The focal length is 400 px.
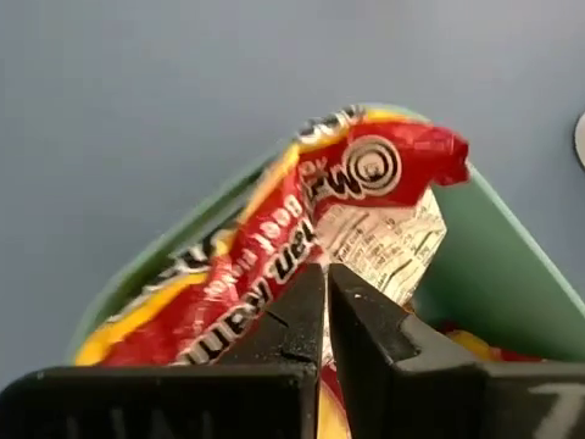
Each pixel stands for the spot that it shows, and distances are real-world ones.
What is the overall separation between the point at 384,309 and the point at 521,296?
108 mm

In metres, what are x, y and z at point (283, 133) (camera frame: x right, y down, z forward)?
(-0.005, -0.045, 0.209)

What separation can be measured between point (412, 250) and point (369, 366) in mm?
61

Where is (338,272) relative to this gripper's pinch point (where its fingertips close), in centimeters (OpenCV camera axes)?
(0.0, -0.5, -1.1)

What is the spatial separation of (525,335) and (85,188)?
20.7 cm

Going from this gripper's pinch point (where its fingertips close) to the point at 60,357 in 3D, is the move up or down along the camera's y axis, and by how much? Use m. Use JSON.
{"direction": "down", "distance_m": 0.045}

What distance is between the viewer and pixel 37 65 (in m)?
0.189

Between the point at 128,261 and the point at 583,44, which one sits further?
the point at 583,44

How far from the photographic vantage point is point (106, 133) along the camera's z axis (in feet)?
0.631

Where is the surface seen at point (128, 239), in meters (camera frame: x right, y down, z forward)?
(-0.078, 0.010, 0.190)

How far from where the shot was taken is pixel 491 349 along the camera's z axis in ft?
0.607

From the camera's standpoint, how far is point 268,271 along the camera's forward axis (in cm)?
9.9

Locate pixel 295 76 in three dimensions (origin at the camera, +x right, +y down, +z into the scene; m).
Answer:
(0.002, -0.077, 0.213)

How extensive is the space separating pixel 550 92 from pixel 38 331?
31.0 cm

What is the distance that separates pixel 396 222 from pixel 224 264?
5.4 cm

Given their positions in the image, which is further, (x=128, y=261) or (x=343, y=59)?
(x=343, y=59)

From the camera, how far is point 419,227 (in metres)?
0.122

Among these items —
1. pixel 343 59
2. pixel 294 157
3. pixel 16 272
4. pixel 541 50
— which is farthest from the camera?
pixel 541 50

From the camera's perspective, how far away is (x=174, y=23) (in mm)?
203

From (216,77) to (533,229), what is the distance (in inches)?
7.85

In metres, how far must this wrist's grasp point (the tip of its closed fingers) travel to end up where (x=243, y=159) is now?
0.112

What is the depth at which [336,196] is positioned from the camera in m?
0.117

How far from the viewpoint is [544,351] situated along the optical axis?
0.163m

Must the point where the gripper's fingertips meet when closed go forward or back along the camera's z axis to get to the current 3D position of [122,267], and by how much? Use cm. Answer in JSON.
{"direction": "forward", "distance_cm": 7.9}

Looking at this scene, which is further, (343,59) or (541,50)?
(541,50)

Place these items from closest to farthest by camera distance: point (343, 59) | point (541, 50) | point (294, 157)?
point (294, 157), point (343, 59), point (541, 50)

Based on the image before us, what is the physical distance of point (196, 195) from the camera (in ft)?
0.649
